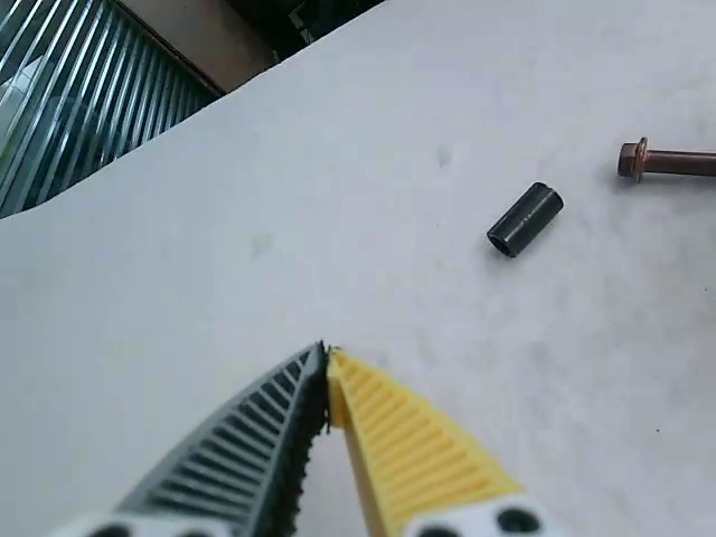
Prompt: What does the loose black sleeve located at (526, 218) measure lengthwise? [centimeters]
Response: It measures roughly 3.9 centimeters.

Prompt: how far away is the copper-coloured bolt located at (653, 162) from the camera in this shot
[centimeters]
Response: About 23.9 centimeters from the camera.

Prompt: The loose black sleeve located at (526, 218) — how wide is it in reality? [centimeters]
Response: Approximately 1.8 centimeters.

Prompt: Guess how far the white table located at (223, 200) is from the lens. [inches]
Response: Around 17.4 inches.

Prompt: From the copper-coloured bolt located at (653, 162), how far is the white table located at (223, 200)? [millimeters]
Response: Just about 328 millimeters.

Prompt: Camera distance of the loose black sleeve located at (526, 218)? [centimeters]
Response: Estimated at 25.0 centimeters.

